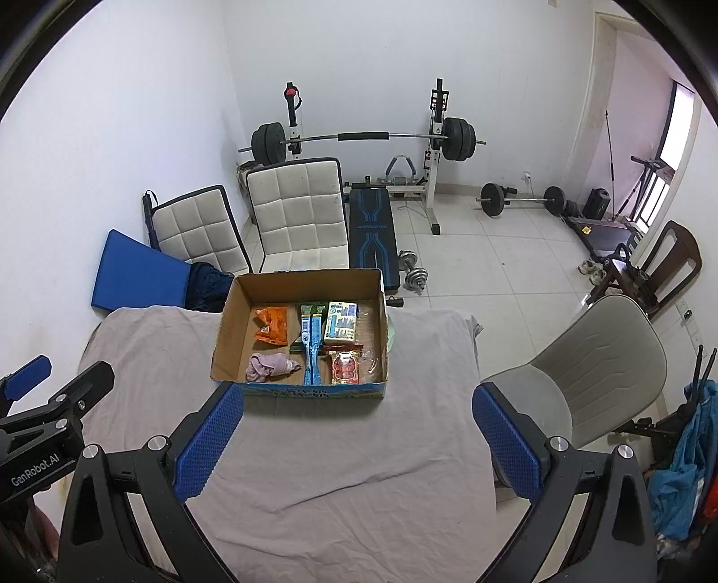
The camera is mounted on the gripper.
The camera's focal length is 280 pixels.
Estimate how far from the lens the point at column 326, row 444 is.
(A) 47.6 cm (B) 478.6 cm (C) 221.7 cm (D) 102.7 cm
(A)

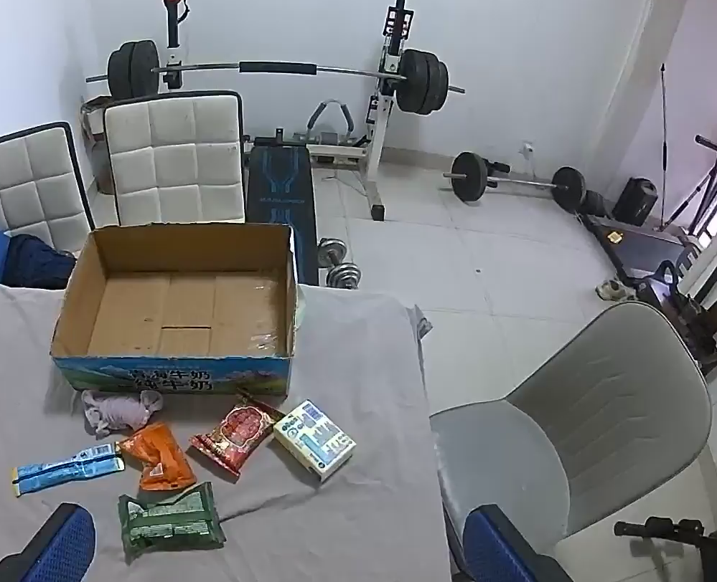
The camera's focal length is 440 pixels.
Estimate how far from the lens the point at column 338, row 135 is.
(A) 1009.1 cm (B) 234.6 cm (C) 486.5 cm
(B)

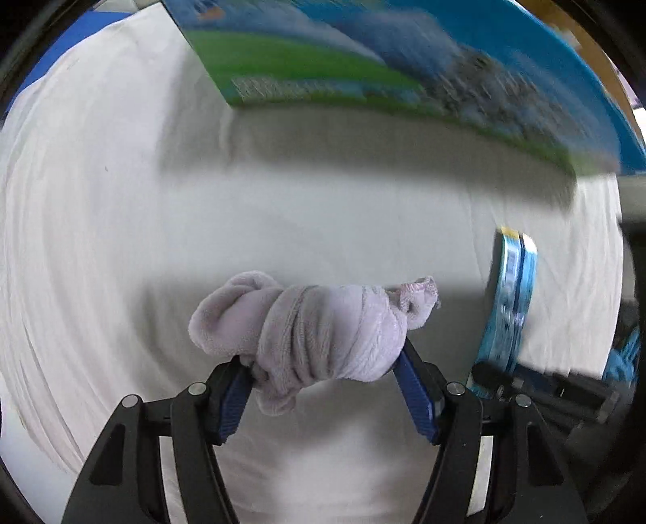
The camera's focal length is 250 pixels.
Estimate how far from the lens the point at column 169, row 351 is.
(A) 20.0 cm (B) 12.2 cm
(B)

